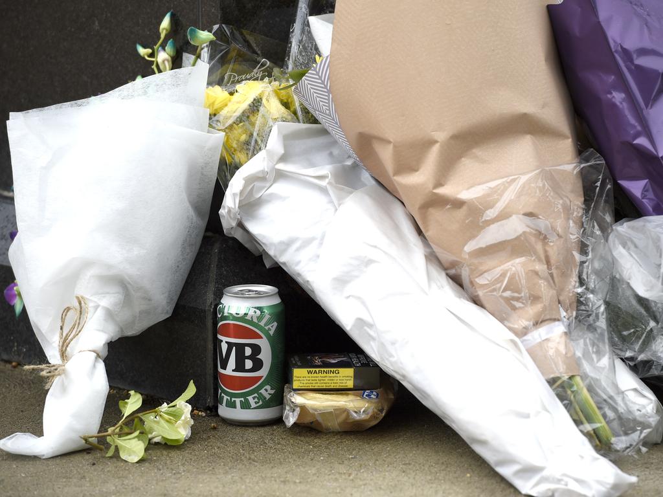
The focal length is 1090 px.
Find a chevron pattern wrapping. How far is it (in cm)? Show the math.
Pixel: (323, 102)
Edge pixels: (308, 72), (360, 164)
Size in the image = sqrt((360 - 308)**2 + (164 - 72)**2) = 106 px
Real size ~ 10.0 cm
Depth = focal length * real size / size in the image = 1090 * 10.0 / 106 = 102.8 cm
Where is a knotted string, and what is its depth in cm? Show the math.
Pixel: (65, 340)
Edge pixels: (44, 387), (85, 298)
Size in the image = sqrt((85 - 44)**2 + (387 - 298)**2) = 98 px
Real size ~ 8.9 cm
Depth = focal length * real size / size in the image = 1090 * 8.9 / 98 = 99.0 cm
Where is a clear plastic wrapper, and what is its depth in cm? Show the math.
Pixel: (245, 94)
Edge pixels: (225, 186), (243, 30)
Size in the image = sqrt((243 - 225)**2 + (186 - 30)**2) = 157 px
Real size ~ 16.0 cm
Depth = focal length * real size / size in the image = 1090 * 16.0 / 157 = 111.1 cm
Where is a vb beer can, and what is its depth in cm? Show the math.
Pixel: (251, 354)
Edge pixels: (251, 285), (251, 424)
Size in the image = 424 - 285 = 139 px
Real size ~ 13.3 cm
Depth = focal length * real size / size in the image = 1090 * 13.3 / 139 = 104.3 cm
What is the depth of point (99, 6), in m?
1.23
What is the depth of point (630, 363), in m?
0.99
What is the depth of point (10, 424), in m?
1.07
